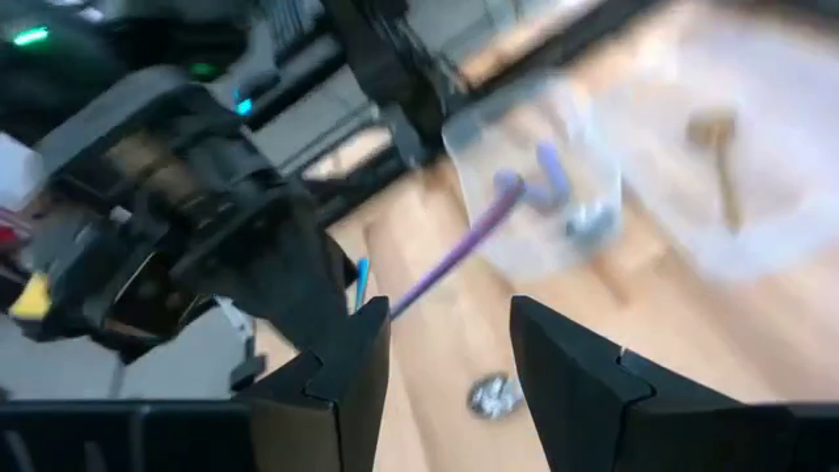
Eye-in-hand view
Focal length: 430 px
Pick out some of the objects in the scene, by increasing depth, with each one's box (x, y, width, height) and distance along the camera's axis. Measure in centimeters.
clear plastic container: [591, 7, 248, 274]; 34.9 cm
silver metal object: [467, 372, 57, 48]; 37.0 cm
silver metal object: [565, 203, 52, 42]; 41.6 cm
wooden mallet: [687, 110, 56, 123]; 41.6 cm
purple plastic object: [493, 142, 77, 73]; 46.9 cm
clear plastic container: [443, 73, 178, 208]; 57.8 cm

